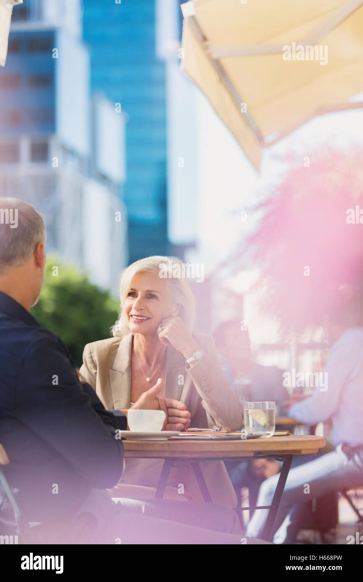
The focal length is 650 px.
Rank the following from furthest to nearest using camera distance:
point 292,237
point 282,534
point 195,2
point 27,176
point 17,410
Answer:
point 27,176
point 292,237
point 282,534
point 195,2
point 17,410

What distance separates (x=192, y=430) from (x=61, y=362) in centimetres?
103

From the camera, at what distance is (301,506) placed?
127 inches

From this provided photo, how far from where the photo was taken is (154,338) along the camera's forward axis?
273 cm

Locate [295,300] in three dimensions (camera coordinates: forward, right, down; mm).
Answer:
(4438, 777, 67)

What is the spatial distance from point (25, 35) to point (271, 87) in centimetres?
5505

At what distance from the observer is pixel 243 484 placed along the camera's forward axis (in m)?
4.27

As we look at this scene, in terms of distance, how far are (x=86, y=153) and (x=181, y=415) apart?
60008 mm

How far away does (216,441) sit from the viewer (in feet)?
6.26

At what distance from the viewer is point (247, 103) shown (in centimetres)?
367

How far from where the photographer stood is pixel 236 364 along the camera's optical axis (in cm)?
459

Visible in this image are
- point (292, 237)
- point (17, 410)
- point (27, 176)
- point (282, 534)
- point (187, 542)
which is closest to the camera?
point (17, 410)

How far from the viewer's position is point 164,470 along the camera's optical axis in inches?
86.9

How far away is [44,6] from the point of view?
53500 mm

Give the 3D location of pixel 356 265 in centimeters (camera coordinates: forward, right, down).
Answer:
(367, 98, -14)

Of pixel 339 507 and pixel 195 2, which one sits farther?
pixel 339 507

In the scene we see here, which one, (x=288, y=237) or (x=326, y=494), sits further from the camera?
(x=288, y=237)

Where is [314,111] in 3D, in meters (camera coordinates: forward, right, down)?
(3.97, 0.81, -1.10)

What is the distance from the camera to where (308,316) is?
174 inches

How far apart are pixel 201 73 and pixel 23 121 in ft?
171

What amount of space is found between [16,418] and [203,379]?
106 centimetres

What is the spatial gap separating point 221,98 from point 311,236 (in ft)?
3.92
